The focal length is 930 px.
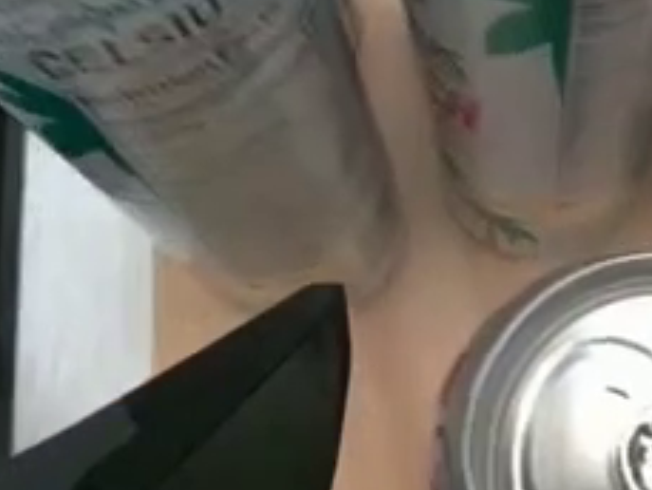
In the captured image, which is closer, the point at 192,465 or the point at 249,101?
the point at 192,465

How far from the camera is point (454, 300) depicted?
0.247 m

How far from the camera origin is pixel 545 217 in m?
0.212

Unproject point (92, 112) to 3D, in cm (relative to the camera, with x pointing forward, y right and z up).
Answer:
(13.5, -3.1, 1.8)

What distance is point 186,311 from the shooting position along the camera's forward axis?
26.3 centimetres

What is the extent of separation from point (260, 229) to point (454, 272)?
0.263ft

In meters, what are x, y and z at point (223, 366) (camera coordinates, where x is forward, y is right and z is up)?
(0.085, -0.008, -0.010)

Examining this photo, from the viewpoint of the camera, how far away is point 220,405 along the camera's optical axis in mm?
78

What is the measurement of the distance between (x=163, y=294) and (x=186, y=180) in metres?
0.112

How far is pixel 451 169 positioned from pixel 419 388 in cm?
6.0

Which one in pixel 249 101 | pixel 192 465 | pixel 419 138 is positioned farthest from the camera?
pixel 419 138

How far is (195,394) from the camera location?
0.080 m

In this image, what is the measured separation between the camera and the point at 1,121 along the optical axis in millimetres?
350

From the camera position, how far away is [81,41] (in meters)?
0.120

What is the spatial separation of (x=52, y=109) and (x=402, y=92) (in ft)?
0.483

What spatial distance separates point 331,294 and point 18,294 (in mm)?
244

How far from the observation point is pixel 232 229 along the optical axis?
7.17 inches

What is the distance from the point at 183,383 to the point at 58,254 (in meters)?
0.256

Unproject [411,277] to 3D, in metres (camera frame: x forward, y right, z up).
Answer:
(0.251, 0.024, -0.009)

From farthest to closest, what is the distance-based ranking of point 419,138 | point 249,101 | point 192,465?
point 419,138 → point 249,101 → point 192,465

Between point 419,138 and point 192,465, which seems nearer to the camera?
point 192,465

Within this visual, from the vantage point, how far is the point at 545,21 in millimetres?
134
